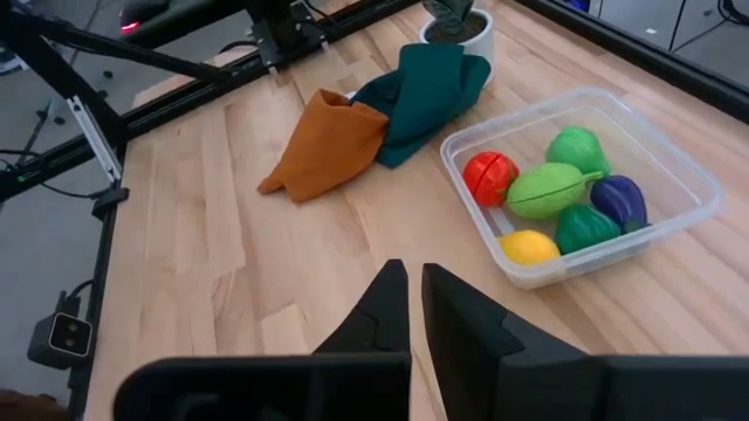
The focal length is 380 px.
### Width across the produce, please. Report lengths in m. Answer in JSON.
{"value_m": 0.045}

### Along its longest axis, how long is the produce, in m? Answer in JSON.
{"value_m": 0.068}

